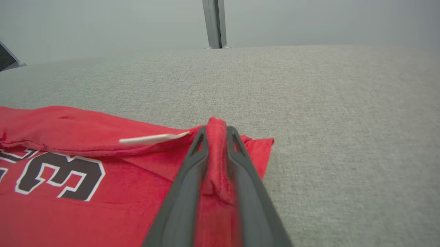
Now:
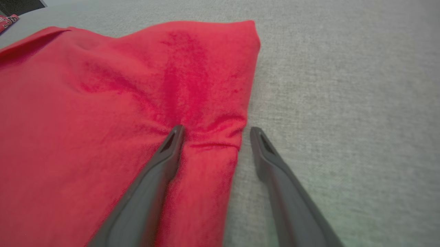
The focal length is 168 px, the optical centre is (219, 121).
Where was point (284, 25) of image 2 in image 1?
[190, 85]
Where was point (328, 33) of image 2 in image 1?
[217, 89]
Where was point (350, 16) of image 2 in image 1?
[238, 74]
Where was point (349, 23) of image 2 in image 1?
[235, 80]
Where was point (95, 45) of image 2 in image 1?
[42, 113]
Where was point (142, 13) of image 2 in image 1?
[92, 79]
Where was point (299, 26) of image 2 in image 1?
[199, 85]
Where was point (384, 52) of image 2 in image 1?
[249, 101]
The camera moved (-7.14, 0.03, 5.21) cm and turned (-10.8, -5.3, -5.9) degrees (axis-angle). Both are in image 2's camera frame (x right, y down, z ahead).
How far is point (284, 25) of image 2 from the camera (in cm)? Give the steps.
Same point in image 1: (190, 85)
Lens distortion: small
Without the rotation = (190, 85) rotated by (10.8, 5.3, 5.9) degrees = (210, 48)
Shift in x = 210 - 284 = -74 px
Pixels from centre = 210 - 219 = -9 px
Depth = (focal length · move right - pixels from centre · move ahead) / shift = (168 · (-7.14) - (-9) · 5.21) / (-74) = (-1199.52 - (-46.89)) / (-74) = -1152.63 / (-74) = 15.6 cm
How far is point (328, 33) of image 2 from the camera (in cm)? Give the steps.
Same point in image 1: (217, 89)
Lens distortion: small
Without the rotation = (217, 89) rotated by (10.8, 5.3, 5.9) degrees = (238, 55)
Shift in x = 238 - 328 = -90 px
Pixels from centre = 238 - 219 = 19 px
Depth = (focal length · move right - pixels from centre · move ahead) / shift = (168 · (-7.14) - 19 · 5.21) / (-90) = (-1199.52 - 98.99) / (-90) = -1298.51 / (-90) = 14.4 cm
